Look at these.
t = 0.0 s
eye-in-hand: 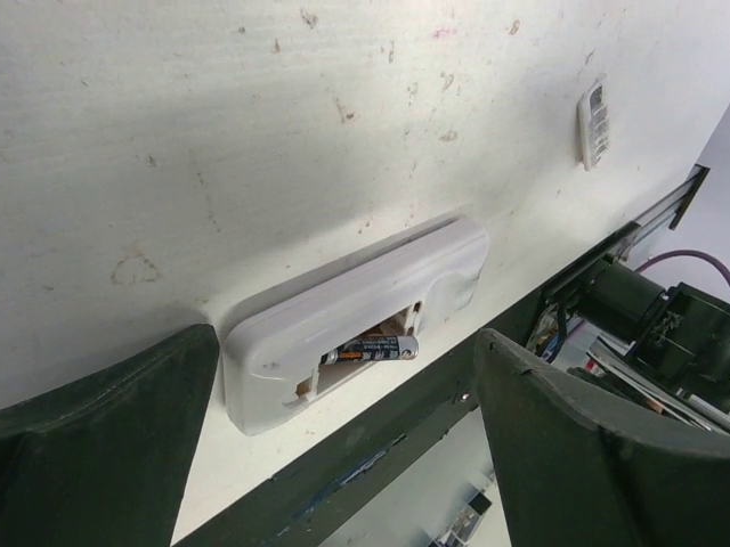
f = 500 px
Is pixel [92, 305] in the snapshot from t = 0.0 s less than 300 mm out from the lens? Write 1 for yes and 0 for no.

1

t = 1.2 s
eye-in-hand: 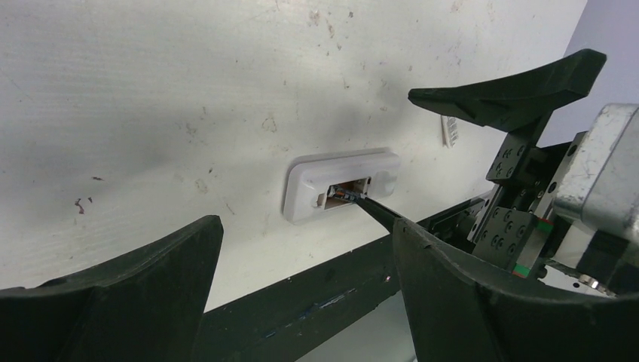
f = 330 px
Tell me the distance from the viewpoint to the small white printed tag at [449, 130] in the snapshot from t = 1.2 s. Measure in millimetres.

Maybe 388 mm.

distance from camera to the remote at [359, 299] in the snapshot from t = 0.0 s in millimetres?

Looks like 172 mm.

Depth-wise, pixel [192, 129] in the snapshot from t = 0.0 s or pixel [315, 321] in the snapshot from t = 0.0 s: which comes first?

Pixel [192, 129] in the snapshot from t = 0.0 s is in front.

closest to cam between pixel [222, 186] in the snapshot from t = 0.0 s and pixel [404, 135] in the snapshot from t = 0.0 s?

Pixel [222, 186] in the snapshot from t = 0.0 s is nearer the lens.

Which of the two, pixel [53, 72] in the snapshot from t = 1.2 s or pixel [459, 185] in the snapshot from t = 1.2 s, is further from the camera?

It would be pixel [459, 185] in the snapshot from t = 1.2 s.

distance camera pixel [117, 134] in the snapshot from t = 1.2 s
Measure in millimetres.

Around 158 mm.

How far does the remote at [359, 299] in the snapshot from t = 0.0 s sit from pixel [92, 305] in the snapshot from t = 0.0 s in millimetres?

~84 mm

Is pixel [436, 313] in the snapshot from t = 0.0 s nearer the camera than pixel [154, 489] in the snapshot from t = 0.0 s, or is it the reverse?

Pixel [154, 489] in the snapshot from t = 0.0 s sits closer.

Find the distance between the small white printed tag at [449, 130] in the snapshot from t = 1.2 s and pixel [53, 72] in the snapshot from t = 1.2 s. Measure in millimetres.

Estimated: 369 mm.

